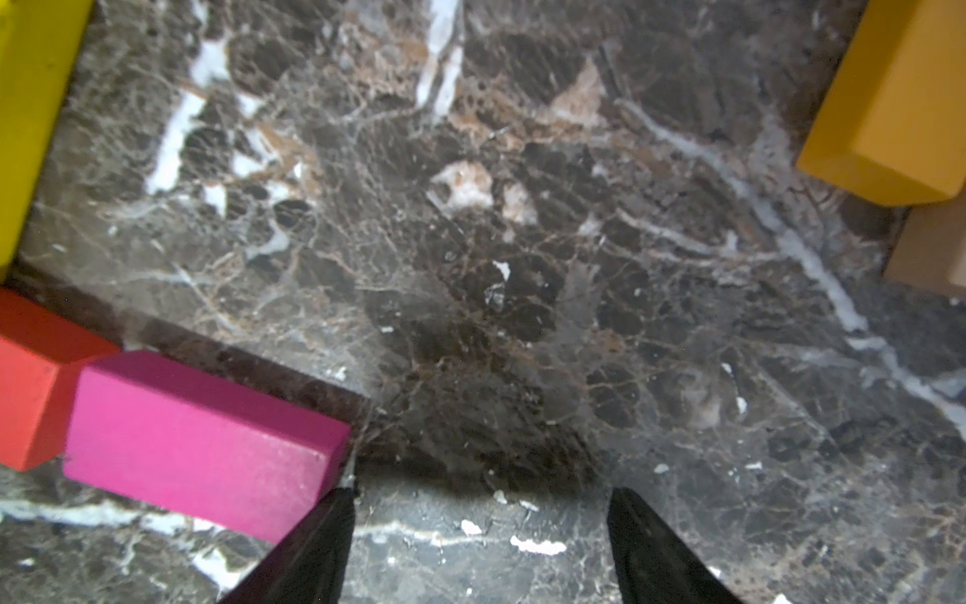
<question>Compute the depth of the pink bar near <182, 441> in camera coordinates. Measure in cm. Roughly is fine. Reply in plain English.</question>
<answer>Approximately 8 centimetres.</answer>
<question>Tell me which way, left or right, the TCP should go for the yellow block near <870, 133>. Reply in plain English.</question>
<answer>From what I can see, right.</answer>
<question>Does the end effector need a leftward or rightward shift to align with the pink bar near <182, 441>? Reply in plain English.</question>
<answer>Left, no doubt.</answer>
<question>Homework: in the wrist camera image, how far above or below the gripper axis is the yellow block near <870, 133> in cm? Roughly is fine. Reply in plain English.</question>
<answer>I'd say 9 centimetres up.</answer>
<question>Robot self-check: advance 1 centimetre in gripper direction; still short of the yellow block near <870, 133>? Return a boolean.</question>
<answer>true</answer>
